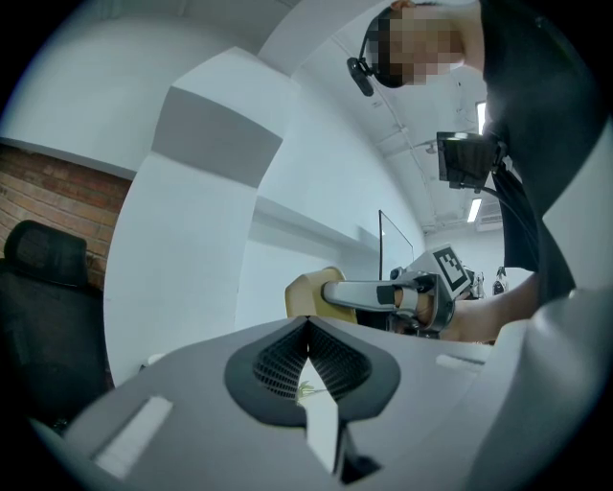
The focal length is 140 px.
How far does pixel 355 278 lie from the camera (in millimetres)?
1163

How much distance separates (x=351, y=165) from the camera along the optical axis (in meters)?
1.079

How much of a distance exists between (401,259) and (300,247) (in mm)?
998

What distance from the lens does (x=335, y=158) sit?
939 millimetres

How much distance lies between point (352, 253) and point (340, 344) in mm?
1153

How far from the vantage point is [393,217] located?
1681mm

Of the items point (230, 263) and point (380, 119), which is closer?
point (230, 263)

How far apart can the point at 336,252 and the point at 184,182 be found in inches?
37.19

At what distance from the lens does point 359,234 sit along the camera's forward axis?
1.001m

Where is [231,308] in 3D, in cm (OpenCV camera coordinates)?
(-23.2, 19.9, 40.2)

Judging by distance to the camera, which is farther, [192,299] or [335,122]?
[335,122]

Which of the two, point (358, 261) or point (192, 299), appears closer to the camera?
point (192, 299)

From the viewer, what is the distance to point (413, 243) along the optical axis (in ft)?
8.249

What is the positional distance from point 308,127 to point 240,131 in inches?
25.92

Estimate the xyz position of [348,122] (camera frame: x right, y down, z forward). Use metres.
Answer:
(0.458, -1.318, 1.251)

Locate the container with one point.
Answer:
(308, 292)

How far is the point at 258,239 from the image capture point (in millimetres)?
676

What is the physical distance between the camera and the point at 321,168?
2.648 feet
